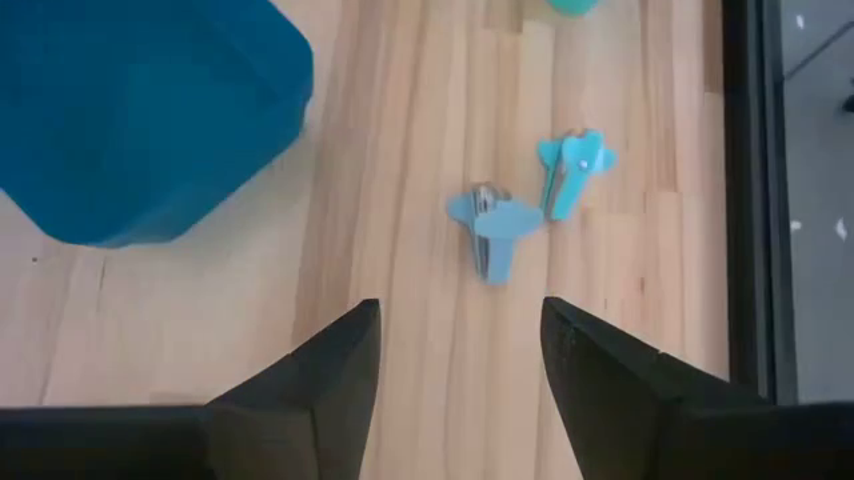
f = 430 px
1. Must the jaws be moved left so they line up with the light blue staple remover at (499, 219)? Reply YES or NO.
NO
2. How far must the end effector move forward until its tips are level with the light blue staple remover at (499, 219)?
113 mm
